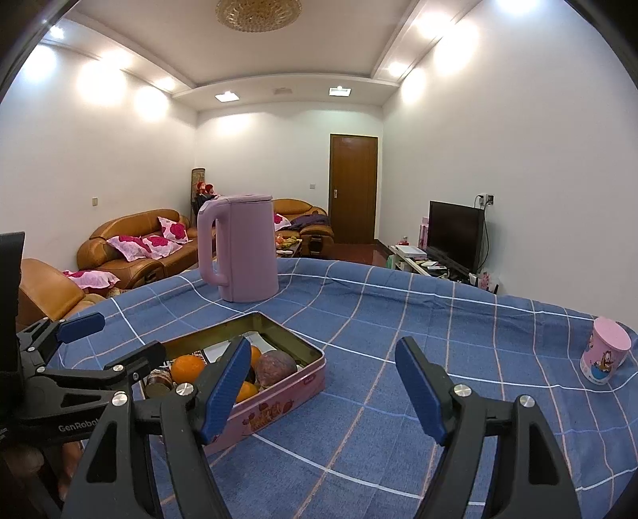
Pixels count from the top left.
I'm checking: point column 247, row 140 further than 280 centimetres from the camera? Yes.
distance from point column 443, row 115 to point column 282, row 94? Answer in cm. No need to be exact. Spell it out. Two hundred ninety-one centimetres.
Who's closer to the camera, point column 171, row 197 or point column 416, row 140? Point column 416, row 140.
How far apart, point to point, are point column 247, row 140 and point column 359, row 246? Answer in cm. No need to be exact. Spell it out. Two hundred eighty-seven centimetres.
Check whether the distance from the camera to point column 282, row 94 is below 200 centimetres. No.
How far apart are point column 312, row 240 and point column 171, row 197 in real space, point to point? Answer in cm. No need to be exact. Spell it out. Two hundred forty-six centimetres.
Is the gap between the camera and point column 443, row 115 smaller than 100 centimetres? No.
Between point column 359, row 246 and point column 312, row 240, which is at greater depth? Point column 359, row 246.
